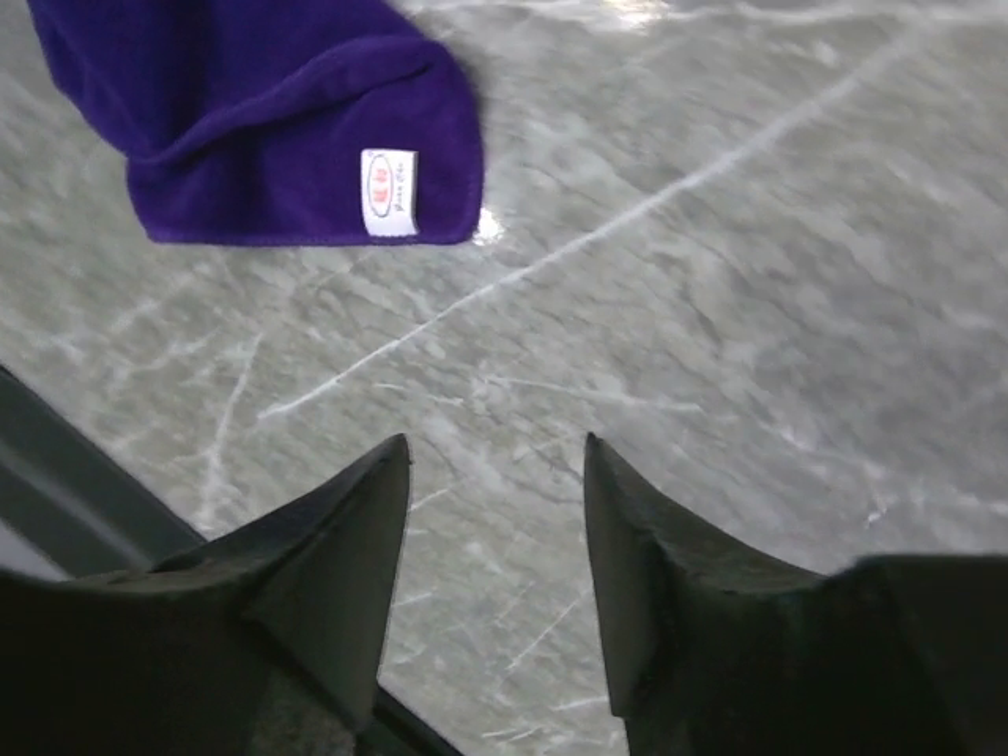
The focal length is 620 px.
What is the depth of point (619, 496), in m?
0.104
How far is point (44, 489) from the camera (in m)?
0.400
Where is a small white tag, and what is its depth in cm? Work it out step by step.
Pixel: (386, 169)
Edge pixels: (389, 150), (389, 237)
Apparent span = 237 - 150 = 87 px
Physical span ≈ 3.6 cm
Distance = focal length · physical span / apparent span = 620 · 3.6 / 87 = 25.7 cm
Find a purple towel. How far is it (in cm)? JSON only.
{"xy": [271, 122], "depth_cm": 25.5}
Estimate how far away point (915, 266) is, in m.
0.217
